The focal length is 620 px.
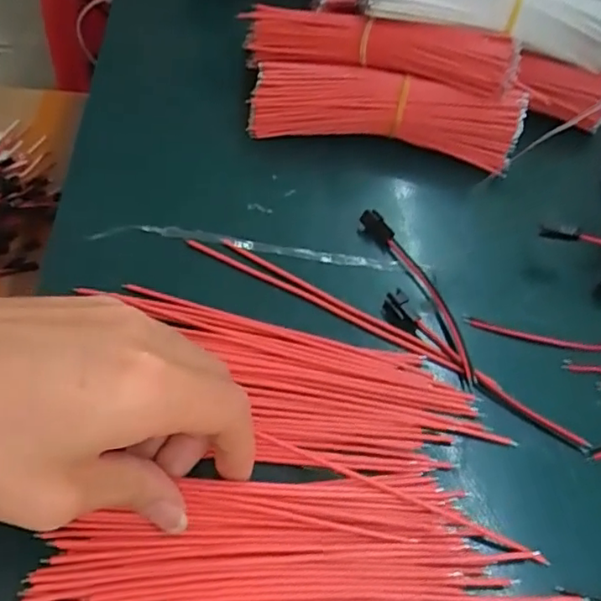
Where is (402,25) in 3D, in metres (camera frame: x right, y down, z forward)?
(0.056, -0.150, 0.335)

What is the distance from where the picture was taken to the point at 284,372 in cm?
25.8

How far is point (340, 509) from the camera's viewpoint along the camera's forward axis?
8.89 inches

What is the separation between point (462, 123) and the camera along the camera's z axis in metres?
0.332

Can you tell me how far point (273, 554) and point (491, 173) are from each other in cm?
23.3

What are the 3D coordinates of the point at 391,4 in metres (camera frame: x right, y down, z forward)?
(0.049, -0.158, 0.328)

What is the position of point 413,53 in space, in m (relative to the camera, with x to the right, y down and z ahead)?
(0.062, -0.135, 0.336)

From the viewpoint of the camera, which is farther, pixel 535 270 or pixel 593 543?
pixel 535 270

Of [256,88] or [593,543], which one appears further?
[256,88]

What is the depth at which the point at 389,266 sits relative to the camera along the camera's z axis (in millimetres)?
300

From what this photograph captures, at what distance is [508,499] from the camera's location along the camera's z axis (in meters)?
0.235

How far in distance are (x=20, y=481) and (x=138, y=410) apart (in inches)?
1.45

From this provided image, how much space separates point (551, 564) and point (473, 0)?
0.928 feet

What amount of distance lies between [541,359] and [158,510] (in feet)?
0.575

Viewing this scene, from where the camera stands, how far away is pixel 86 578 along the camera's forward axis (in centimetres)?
20.7

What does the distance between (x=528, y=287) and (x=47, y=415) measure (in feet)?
0.773

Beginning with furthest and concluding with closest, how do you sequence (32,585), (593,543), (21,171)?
1. (21,171)
2. (593,543)
3. (32,585)

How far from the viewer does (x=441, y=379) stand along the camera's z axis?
0.859 feet

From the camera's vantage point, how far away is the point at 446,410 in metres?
0.255

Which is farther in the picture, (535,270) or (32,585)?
(535,270)

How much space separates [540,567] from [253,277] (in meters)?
0.169

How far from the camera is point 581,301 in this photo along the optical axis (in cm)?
30.1

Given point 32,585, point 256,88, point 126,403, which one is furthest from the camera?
point 256,88
